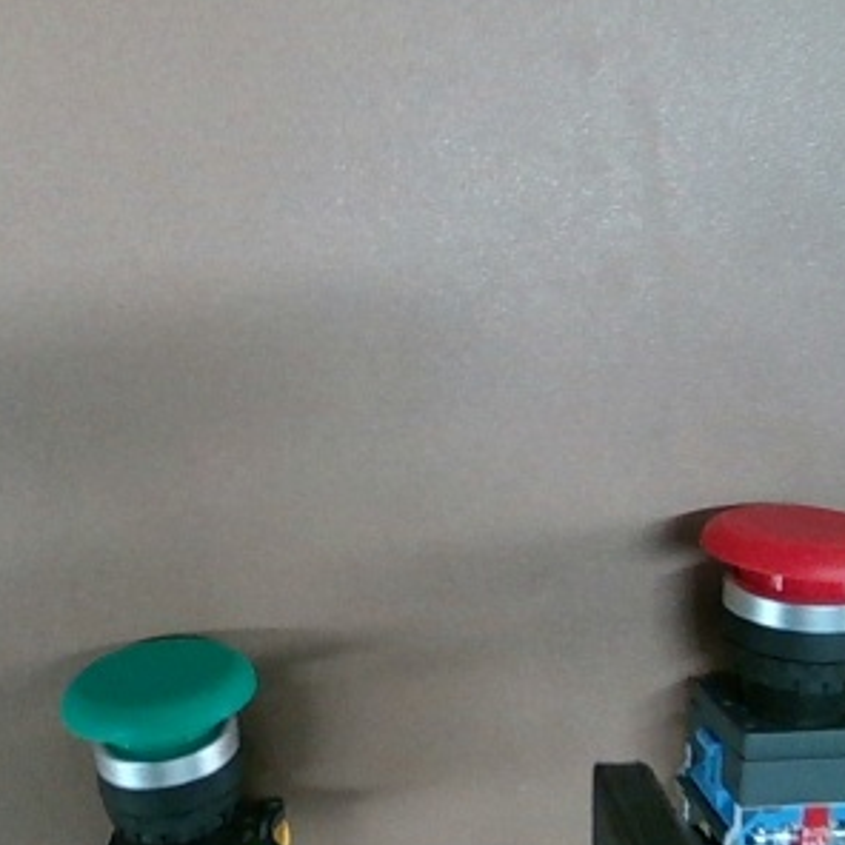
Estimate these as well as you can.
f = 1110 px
Using only one horizontal arrow key, which one, right or left, walks a crosshair from the red-capped button at (x=795, y=552) onto the green button at (x=152, y=700)?
(a) right (b) left
(b) left
If you stood behind the lens, would the green button at (x=152, y=700) be on your right compared to the red-capped button at (x=795, y=552)?
(a) yes (b) no
(b) no
If a horizontal line swept down the image from its top edge, which would it touch first, the green button at (x=152, y=700) or the red-capped button at (x=795, y=552)?
(a) the green button (b) the red-capped button
(b) the red-capped button
